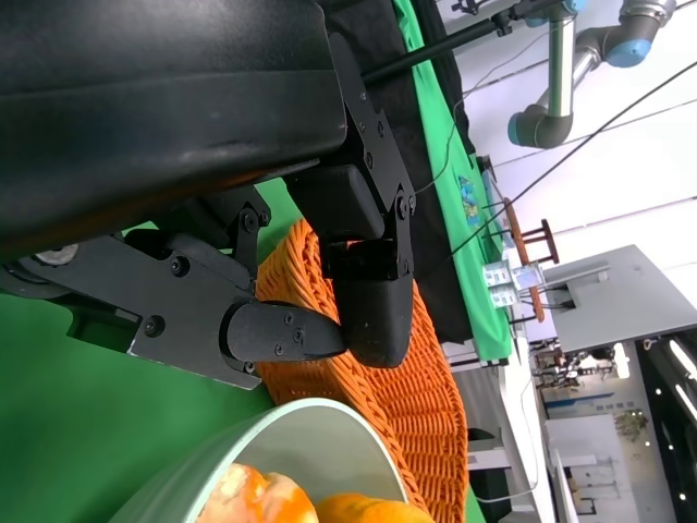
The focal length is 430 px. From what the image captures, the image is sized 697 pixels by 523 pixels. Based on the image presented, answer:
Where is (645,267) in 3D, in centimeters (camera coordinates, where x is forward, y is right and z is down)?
(136.0, 93.6, 1.6)

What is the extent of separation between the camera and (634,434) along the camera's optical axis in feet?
15.73

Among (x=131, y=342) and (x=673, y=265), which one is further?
(x=673, y=265)

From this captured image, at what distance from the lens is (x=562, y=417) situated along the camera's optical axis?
511.3cm

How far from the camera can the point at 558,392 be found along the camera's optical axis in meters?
5.03

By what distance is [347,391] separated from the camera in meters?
0.24

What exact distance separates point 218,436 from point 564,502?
2.41 metres

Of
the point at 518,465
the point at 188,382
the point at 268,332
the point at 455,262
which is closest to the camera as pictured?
the point at 268,332

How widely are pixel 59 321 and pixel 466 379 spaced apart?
2886mm

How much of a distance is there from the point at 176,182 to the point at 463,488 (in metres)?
0.40

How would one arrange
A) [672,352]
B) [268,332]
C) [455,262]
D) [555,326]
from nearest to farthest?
[268,332]
[455,262]
[555,326]
[672,352]

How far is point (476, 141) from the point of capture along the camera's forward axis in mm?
1911

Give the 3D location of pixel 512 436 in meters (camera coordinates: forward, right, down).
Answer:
(1.049, 0.389, 0.431)

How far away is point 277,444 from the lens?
0.746 feet

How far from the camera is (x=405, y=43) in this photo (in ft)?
2.63

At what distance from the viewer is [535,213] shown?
2.01m

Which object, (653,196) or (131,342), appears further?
(653,196)

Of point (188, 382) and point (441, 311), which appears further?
point (441, 311)

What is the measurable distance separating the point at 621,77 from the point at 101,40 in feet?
6.77

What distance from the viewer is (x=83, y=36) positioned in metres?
0.05

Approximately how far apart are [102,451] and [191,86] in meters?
0.20

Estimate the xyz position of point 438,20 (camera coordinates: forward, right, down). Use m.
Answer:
(1.156, 0.227, -0.663)

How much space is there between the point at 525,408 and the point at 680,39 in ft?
4.80
